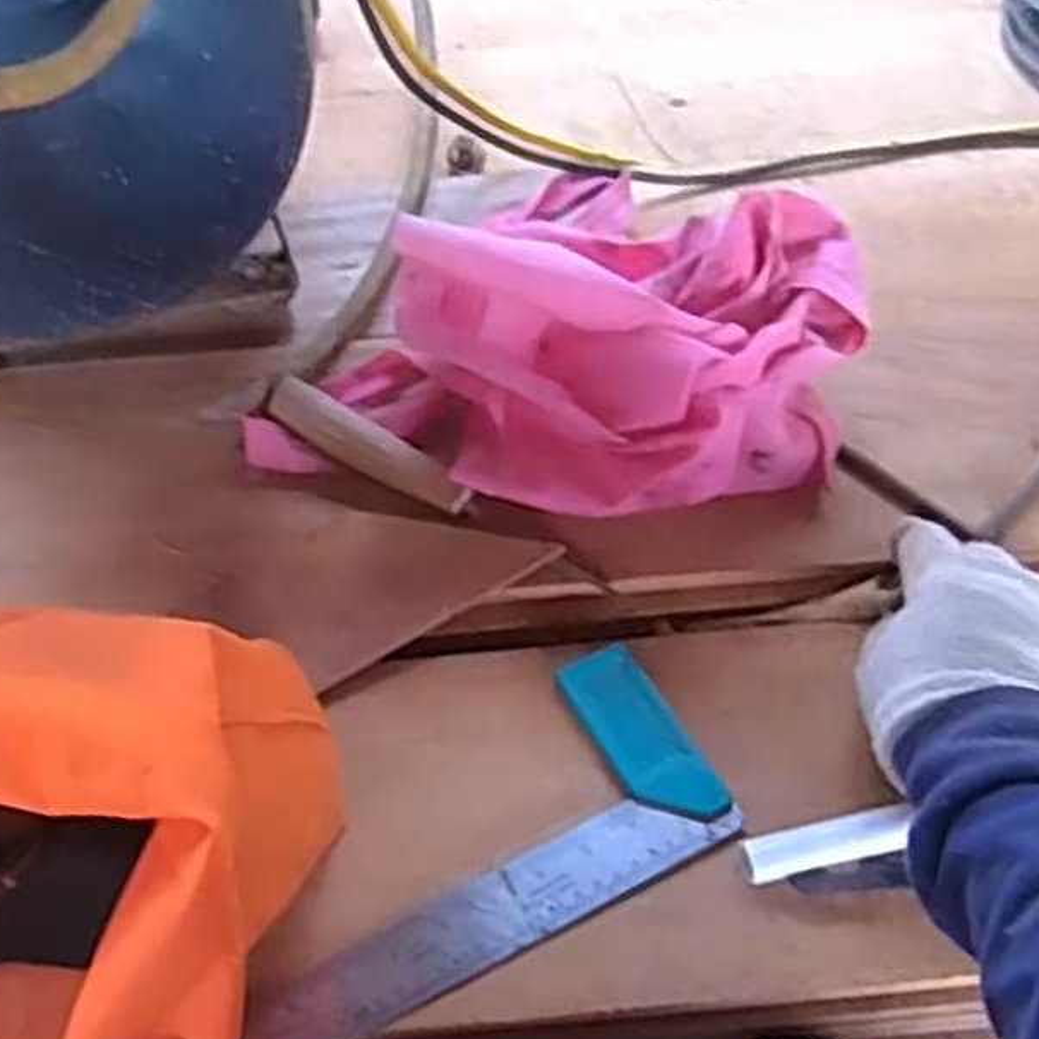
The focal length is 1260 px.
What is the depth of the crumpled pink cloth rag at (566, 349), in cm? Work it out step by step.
Endpoints: (325, 386), (825, 403)
Physical size: about 27.5 cm
Size in the image = sqrt((825 - 325)^2 + (403 - 386)^2) = 500 px
Depth = focal length * physical size / size in the image = 1260 * 27.5 / 500 = 69.3 cm
